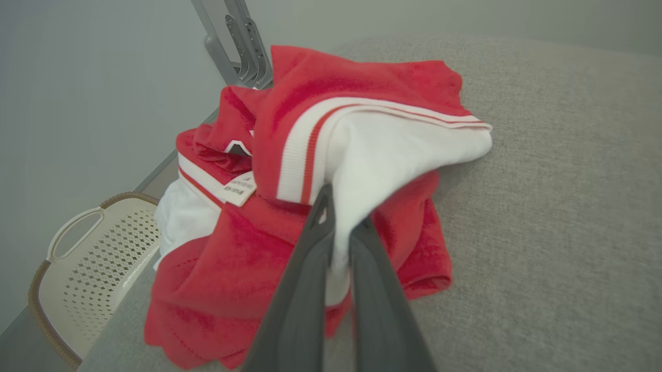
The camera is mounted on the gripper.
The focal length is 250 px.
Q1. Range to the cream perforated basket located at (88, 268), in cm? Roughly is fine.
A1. 46

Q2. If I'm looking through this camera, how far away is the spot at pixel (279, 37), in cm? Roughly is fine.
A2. 74

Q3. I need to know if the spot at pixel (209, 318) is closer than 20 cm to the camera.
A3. yes

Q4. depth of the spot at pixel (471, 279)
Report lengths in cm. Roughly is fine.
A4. 12

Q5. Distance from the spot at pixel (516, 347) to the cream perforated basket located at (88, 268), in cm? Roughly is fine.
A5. 66

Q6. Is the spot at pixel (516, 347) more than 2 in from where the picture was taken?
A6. yes

